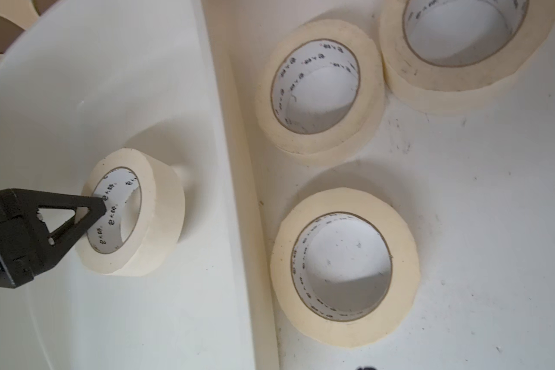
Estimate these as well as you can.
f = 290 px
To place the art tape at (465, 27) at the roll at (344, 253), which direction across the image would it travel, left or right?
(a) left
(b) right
a
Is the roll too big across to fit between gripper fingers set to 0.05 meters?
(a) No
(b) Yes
b
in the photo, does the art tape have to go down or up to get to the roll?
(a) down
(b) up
a
